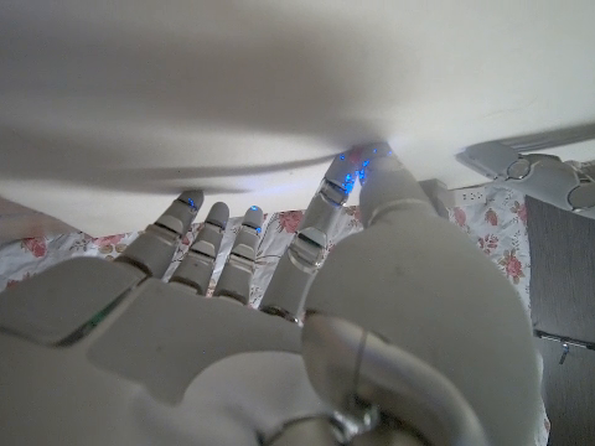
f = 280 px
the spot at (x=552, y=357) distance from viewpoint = 2.01 meters
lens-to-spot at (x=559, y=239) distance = 1.94 meters
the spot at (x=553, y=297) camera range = 1.99 meters
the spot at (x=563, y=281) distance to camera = 1.94 meters
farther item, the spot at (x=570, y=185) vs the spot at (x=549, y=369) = the spot at (x=549, y=369)
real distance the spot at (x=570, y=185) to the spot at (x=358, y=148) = 0.13 meters
